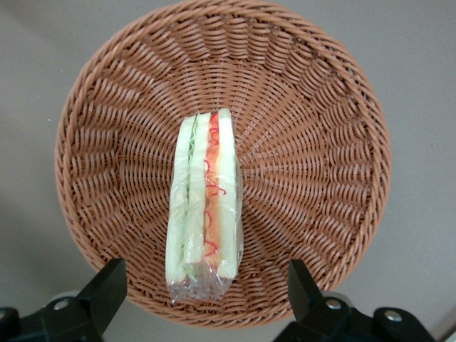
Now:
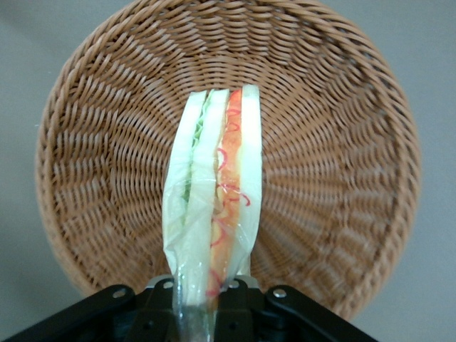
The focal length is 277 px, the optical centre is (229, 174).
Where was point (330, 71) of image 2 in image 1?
[318, 81]
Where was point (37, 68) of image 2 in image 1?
[50, 66]
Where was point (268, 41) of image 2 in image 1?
[266, 52]
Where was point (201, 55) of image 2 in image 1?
[204, 61]
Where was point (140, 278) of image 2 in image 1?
[146, 259]
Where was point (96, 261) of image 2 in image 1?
[108, 243]
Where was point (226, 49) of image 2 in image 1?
[228, 56]
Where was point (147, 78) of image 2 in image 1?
[154, 80]
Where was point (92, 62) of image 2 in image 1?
[108, 67]
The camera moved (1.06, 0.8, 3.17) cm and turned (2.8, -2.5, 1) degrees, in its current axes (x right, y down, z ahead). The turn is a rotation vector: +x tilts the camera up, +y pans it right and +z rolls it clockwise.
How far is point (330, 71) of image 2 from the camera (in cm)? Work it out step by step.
Same point in image 1: (318, 81)
Lens distortion: small
With the camera's turn undone = (318, 81) rotated by (-2.8, 2.5, -1) degrees = (329, 93)
Parallax in y = 93 - 71 = 22 px
Pixels from centre = 93 - 174 = -81 px
Depth = (focal length * move down - pixels from centre * move ahead) / parallax = (277 * 0.8 - (-81) * 3.17) / 22 = (221.6 - (-256.77)) / 22 = 478.37 / 22 = 21.7 cm
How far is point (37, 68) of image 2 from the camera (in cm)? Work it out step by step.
Same point in image 1: (50, 66)
Lens distortion: small
With the camera's turn undone = (50, 66) rotated by (-2.8, 2.5, -1) degrees = (68, 87)
Parallax in x = 68 - 37 = 31 px
Pixels from centre = 68 - 229 = -161 px
Depth = (focal length * move right - pixels from centre * move ahead) / parallax = (277 * 1.06 - (-161) * 3.17) / 31 = (293.62 - (-510.37)) / 31 = 803.99 / 31 = 25.9 cm
